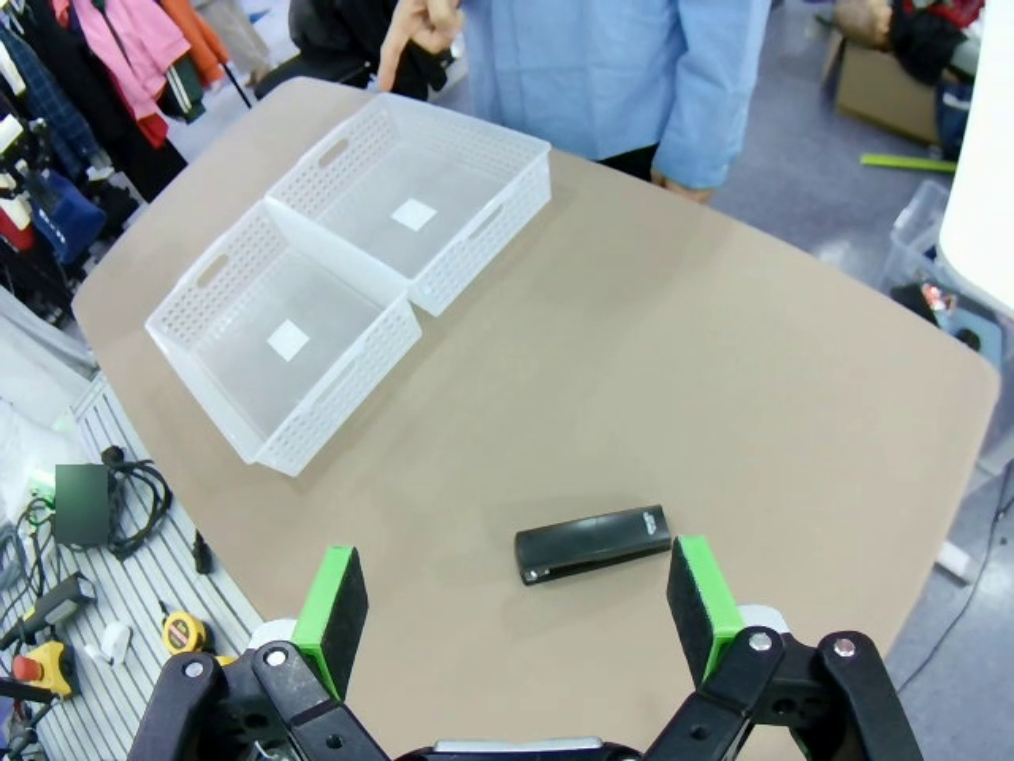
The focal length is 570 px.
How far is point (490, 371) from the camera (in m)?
0.54
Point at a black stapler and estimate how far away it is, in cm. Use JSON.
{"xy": [596, 544], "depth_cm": 40.1}
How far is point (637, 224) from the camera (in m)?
0.57
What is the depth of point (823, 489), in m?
0.41
